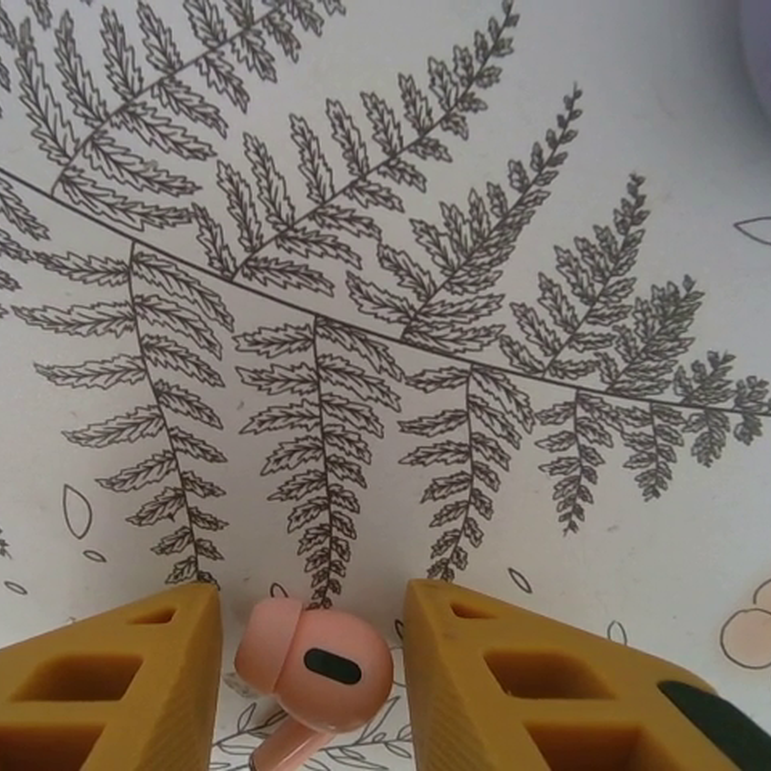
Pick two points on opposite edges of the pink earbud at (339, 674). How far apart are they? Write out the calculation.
Physical size ≈ 2.0 cm
Opposite edges: (255, 688), (393, 666)
Size in the image = √((393 − 255)² + (688 − 666)²) = 140 px
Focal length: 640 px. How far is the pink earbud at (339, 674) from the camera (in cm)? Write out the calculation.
Depth = focal length × physical size / size in the image = 640 × 2.0 / 140 = 9.1 cm
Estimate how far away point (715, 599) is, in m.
0.09
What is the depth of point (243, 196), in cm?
7.8
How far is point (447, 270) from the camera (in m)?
0.08
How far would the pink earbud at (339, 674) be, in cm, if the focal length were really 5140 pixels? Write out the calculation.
Depth = focal length × physical size / size in the image = 5140 × 2.0 / 140 = 73.4 cm
